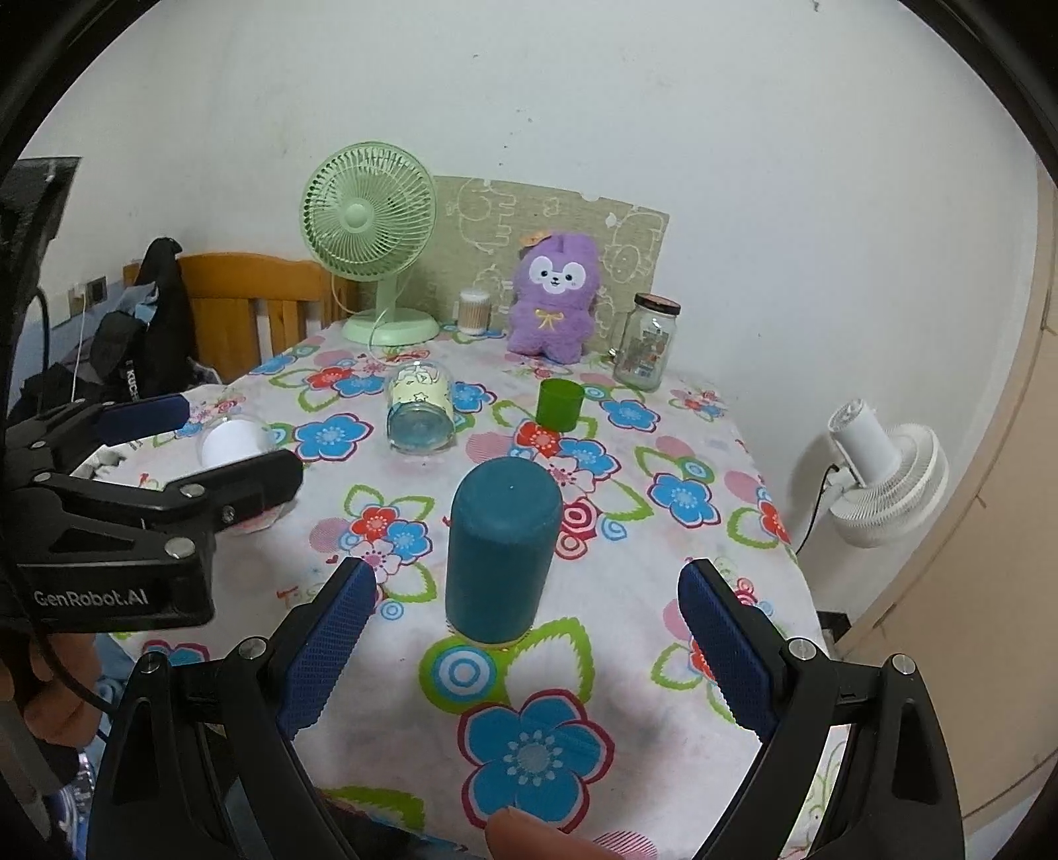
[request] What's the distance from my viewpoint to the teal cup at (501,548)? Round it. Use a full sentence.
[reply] The z-distance from the camera to the teal cup at (501,548) is 18 centimetres.
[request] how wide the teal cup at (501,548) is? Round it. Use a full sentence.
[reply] The width across the teal cup at (501,548) works out to 5 centimetres.
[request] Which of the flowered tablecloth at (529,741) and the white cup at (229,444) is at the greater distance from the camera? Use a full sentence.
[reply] For the flowered tablecloth at (529,741) versus the white cup at (229,444), the deeper object is the white cup.
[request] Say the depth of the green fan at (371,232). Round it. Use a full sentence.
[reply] The camera is separated from the green fan at (371,232) by 49 centimetres.
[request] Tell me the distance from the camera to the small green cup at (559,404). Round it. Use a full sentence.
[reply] The distance between the lens and the small green cup at (559,404) is 45 centimetres.
